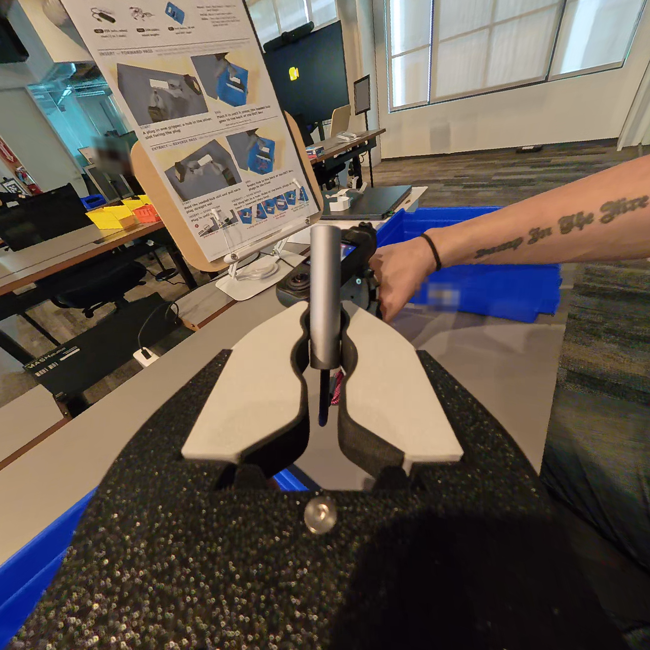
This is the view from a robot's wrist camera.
What is the distance between the grey table at (x=141, y=404) and the closed laptop at (x=369, y=204), measured point to point? Measure in cm.
Answer: 67
Out of the instruction board at (x=211, y=141) and the blue bin at (x=492, y=281), which is closer in?
Answer: blue bin
Estimate depth: the closed laptop at (x=369, y=204). Measure in cm.
Answer: 72
